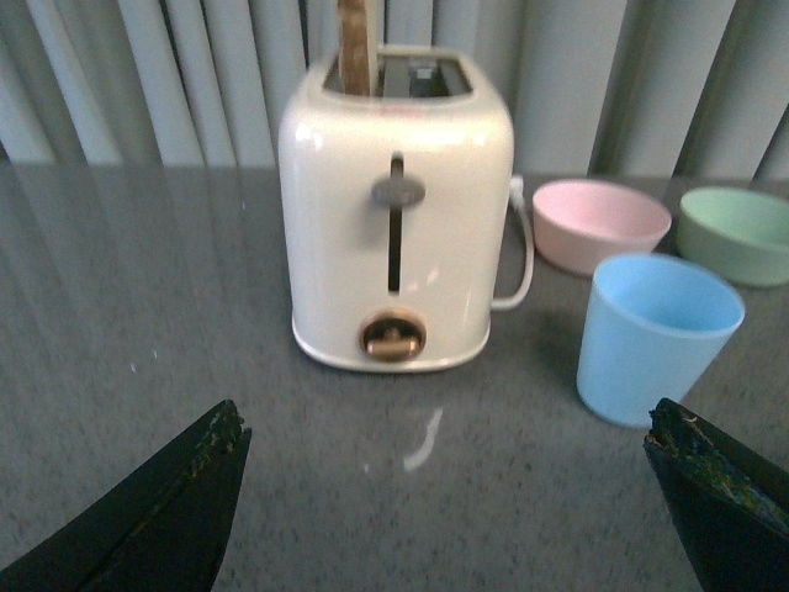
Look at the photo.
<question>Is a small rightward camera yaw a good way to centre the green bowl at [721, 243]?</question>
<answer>Yes</answer>
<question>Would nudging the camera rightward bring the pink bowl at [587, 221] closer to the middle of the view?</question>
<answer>Yes</answer>
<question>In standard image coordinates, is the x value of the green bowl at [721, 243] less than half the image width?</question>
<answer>No</answer>
